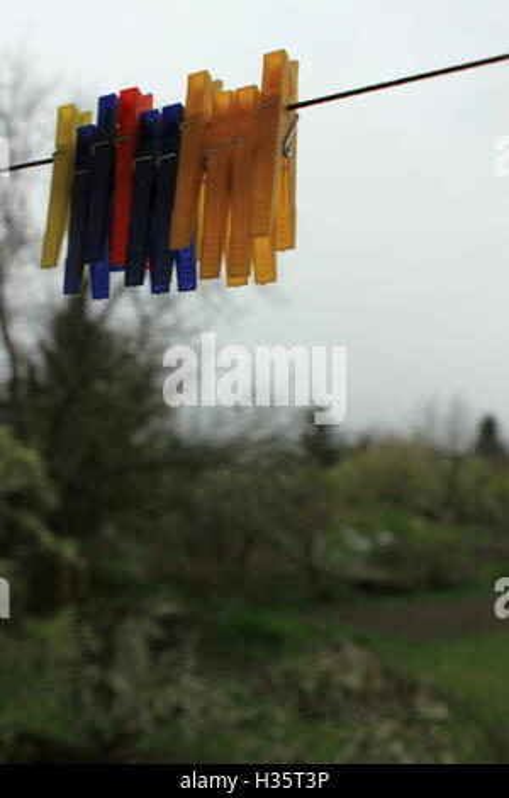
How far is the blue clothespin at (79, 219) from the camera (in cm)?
50.7
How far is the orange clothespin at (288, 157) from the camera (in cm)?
49.0
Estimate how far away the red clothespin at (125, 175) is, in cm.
49.9
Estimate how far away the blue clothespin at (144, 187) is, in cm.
49.3
